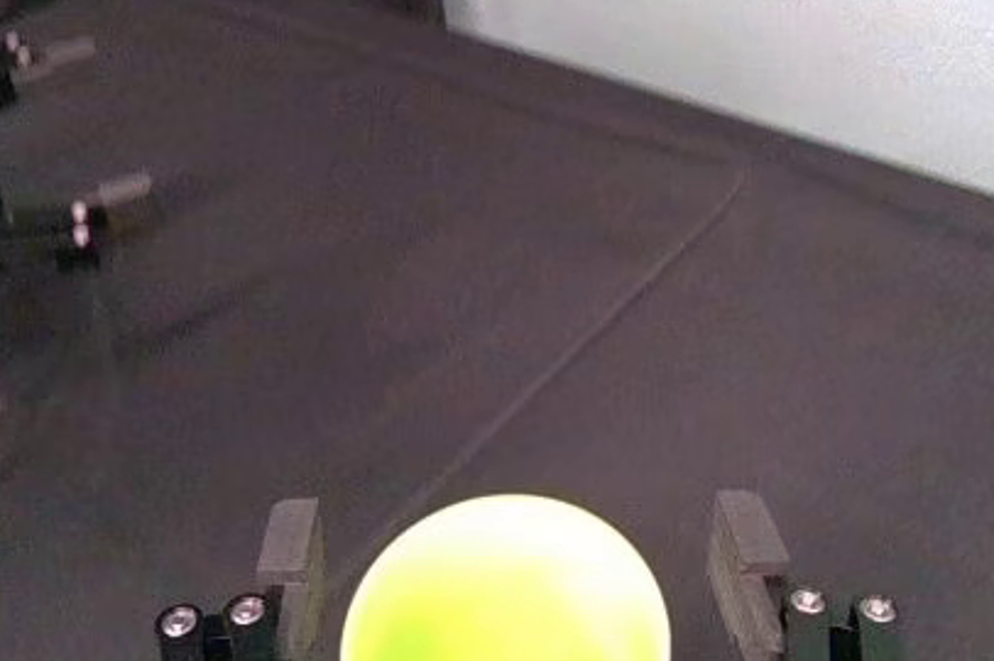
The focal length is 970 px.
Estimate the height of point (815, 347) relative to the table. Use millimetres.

0 millimeters

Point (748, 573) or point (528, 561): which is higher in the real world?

Point (748, 573)

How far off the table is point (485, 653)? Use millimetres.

66 millimeters

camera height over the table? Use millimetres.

281 millimeters

